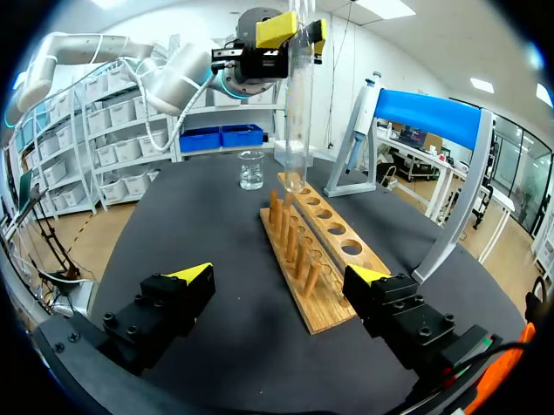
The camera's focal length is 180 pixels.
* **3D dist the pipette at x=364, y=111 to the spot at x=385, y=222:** 230 mm
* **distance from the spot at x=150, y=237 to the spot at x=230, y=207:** 181 mm
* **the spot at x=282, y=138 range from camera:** 2274 mm
